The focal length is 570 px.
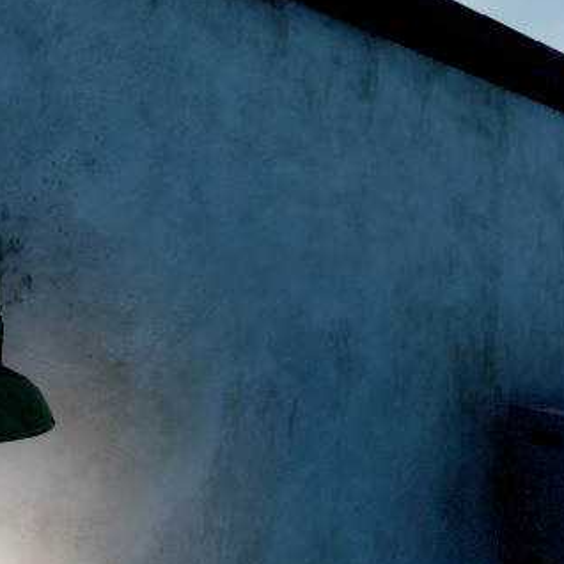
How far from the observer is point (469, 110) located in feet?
8.50

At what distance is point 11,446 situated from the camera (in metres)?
1.66

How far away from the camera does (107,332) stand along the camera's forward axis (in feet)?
5.84

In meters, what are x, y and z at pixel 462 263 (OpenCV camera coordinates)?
(0.78, -0.10, 2.56)

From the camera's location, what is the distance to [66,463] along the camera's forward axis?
1.74m

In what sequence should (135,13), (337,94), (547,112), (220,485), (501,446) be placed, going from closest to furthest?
(135,13), (220,485), (337,94), (501,446), (547,112)

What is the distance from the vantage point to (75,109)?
1701mm

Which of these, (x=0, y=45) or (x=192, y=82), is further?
(x=192, y=82)

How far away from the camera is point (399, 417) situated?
2375 millimetres

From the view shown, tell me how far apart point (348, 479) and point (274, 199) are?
106 centimetres

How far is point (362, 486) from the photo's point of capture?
89.9 inches

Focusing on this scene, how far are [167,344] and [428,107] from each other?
1.53 metres

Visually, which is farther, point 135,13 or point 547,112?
point 547,112

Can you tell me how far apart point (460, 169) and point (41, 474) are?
2019 mm

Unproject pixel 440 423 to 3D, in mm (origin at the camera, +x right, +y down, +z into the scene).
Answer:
(637, 547, 2484)

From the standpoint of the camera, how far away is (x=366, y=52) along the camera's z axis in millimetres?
2288

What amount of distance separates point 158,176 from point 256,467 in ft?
3.41

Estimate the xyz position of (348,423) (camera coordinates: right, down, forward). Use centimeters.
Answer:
(24, 50, 225)

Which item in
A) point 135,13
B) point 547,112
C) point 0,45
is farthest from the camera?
point 547,112

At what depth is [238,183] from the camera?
2.00 meters

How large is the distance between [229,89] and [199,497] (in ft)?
4.53

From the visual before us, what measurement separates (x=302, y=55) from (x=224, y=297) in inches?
38.9
